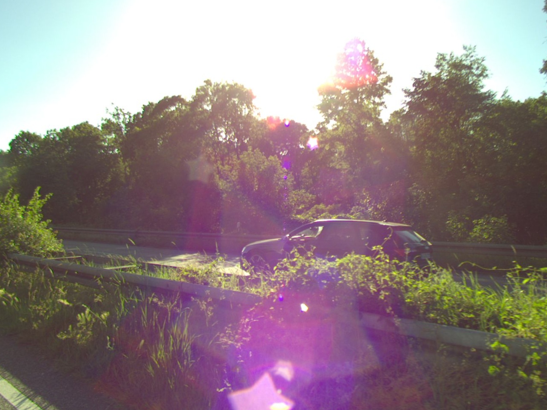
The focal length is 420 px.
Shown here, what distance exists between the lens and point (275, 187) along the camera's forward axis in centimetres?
2578

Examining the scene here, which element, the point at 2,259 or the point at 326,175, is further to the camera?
the point at 326,175

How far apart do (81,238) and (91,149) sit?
857 inches

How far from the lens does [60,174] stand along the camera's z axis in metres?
43.4

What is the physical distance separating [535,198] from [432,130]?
7174 mm

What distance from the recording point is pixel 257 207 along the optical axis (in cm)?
2544

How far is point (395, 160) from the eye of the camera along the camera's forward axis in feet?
142

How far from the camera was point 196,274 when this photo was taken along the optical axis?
37.3 ft

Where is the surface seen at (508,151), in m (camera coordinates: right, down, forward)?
(14.38, -3.21, 25.71)

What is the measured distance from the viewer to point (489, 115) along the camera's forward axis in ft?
81.6

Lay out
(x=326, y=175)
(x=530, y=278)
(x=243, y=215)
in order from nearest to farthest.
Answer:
(x=530, y=278)
(x=243, y=215)
(x=326, y=175)

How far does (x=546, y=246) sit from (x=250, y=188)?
16.7 m

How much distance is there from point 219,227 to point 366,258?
2103 cm

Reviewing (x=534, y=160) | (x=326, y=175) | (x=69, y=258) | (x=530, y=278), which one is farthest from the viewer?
(x=326, y=175)

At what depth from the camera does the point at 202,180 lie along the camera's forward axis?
26013 millimetres

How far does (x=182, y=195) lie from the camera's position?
1029 inches

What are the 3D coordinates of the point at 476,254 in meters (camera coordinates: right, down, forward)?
(3.47, 0.82, 7.18)

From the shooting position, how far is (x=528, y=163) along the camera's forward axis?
24817 millimetres

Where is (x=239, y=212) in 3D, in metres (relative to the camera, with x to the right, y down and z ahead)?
(-1.99, 0.41, 24.81)

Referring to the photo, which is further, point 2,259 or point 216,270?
point 216,270

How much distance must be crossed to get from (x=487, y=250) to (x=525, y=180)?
2149 cm

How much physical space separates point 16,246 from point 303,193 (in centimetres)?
2043

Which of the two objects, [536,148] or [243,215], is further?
[536,148]
